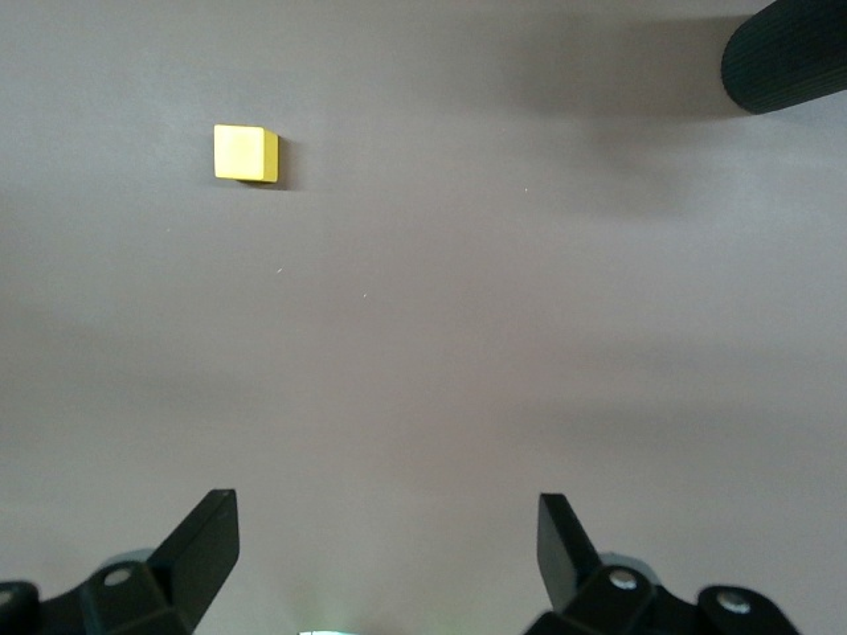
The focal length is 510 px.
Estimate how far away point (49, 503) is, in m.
0.638
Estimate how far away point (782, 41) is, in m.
0.403
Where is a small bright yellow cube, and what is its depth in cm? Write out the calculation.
Position in the image: (245, 148)
Endpoints: (215, 153), (278, 153)
Apparent span = 278 − 215 = 63 px
Physical span ≈ 6.2 cm
Distance = focal length × physical span ÷ apparent span = 510 × 6.2 ÷ 63 = 50.2 cm
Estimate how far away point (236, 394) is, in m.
0.602
